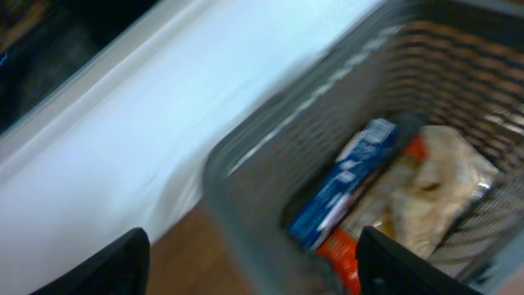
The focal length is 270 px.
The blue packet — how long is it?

27.3 cm

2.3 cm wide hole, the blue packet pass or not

no

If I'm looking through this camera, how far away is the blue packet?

47.8 cm

